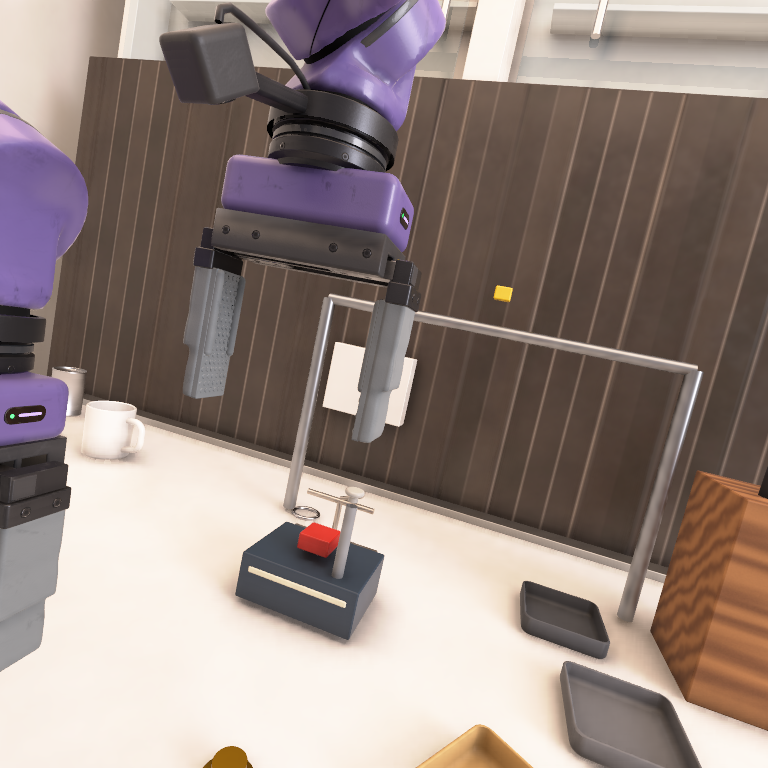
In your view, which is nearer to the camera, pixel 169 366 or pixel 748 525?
pixel 748 525

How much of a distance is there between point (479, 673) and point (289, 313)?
2.390 ft

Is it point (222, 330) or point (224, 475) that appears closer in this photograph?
point (222, 330)

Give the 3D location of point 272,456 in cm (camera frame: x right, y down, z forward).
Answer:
(-22.8, 14.8, 94.5)

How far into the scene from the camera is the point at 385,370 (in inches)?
9.30

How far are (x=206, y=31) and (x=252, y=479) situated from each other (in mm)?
757

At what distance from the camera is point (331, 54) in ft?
0.751

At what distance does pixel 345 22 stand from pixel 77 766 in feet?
1.478

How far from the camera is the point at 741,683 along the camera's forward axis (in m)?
0.461

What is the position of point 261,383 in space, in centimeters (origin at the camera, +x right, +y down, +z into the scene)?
(-26.2, -0.1, 98.9)

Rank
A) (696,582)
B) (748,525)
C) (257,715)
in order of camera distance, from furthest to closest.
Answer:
(696,582) > (748,525) > (257,715)

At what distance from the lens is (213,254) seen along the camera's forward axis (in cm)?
25.6

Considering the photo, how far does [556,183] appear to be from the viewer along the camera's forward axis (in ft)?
2.671

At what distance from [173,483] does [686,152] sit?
99.5cm

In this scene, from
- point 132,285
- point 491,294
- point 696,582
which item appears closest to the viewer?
point 696,582

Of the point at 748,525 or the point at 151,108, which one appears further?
the point at 151,108

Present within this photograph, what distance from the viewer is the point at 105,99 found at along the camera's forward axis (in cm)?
106.4

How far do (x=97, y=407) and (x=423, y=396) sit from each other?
1.920 ft

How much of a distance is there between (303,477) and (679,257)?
2.523 ft

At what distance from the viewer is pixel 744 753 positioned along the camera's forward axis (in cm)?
42.2

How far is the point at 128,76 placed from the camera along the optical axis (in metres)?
1.044

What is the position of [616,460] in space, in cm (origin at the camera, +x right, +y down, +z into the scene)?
(40.7, 13.4, 80.9)

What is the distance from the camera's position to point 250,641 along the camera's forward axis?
0.430 meters
